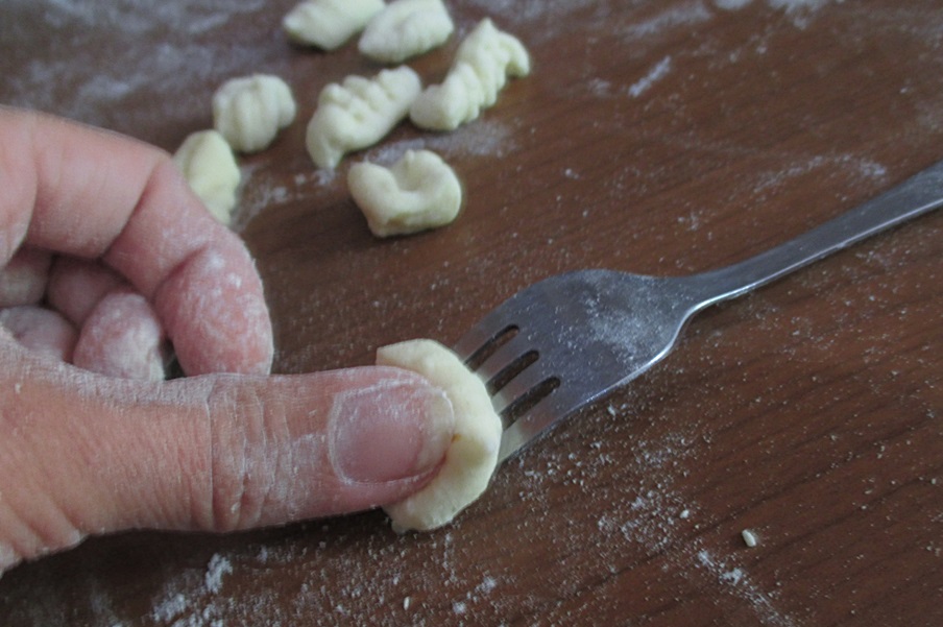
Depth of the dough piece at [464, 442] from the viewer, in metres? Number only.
0.17

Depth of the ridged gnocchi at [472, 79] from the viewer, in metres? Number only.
0.23

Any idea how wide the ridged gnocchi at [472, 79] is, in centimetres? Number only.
1

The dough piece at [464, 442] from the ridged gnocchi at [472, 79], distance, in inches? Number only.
4

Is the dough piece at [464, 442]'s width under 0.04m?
Yes.

